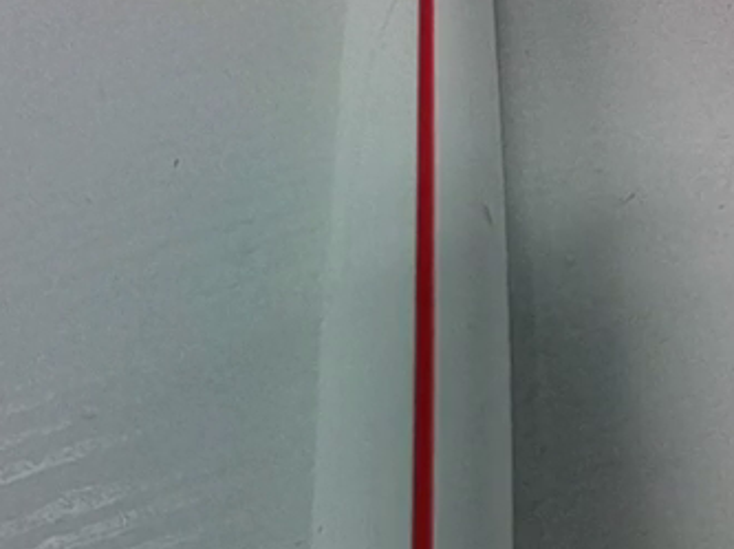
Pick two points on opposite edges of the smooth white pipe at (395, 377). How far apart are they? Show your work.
Real size ≈ 2.7 cm
Endpoints: (320, 377), (508, 377)
Size in pixels = 508 − 320 = 188 px
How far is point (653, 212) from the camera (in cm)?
11.9
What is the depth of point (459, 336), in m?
0.109
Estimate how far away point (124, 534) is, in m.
0.097
